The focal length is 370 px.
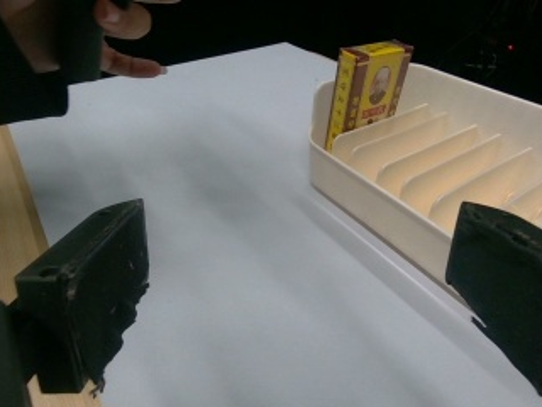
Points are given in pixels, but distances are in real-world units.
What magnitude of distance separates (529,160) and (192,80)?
17.65 inches

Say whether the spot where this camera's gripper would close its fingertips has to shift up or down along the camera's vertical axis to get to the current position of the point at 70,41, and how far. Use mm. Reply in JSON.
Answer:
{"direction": "up", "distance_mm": 101}

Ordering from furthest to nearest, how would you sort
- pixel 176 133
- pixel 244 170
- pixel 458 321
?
pixel 176 133, pixel 244 170, pixel 458 321

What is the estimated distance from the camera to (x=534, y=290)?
67mm

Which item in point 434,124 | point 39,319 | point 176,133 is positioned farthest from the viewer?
point 176,133

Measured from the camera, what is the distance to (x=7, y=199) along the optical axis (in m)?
0.344

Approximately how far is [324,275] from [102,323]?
216 mm

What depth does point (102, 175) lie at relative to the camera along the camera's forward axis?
36.4 centimetres

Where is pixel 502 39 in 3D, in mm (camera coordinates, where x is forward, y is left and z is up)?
(1820, -1129, 800)

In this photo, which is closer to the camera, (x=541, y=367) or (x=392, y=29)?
(x=541, y=367)

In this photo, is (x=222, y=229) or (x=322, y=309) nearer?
(x=322, y=309)

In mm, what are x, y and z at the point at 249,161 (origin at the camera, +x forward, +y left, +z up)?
(388, 23, 44)

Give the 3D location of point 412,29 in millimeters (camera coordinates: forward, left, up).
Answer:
(1601, -610, 751)

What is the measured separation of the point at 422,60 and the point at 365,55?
5.119ft

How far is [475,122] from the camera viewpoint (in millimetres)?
332

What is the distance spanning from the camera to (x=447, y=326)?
0.242 metres

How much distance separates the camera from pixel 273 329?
23.7 centimetres

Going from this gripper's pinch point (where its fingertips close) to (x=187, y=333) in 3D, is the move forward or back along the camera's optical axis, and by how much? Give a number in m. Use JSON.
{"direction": "forward", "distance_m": 0.120}

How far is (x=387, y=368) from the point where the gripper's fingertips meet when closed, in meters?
0.154

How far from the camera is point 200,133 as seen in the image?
43.5cm

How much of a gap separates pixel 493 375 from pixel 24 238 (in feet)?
1.177

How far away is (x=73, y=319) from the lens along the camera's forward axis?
0.203 feet

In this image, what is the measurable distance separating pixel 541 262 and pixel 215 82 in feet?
1.786

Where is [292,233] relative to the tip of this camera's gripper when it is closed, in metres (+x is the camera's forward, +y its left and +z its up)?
(0.194, -0.012, -0.018)

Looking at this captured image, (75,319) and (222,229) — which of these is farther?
(222,229)

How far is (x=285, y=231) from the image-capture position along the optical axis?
30.9 centimetres
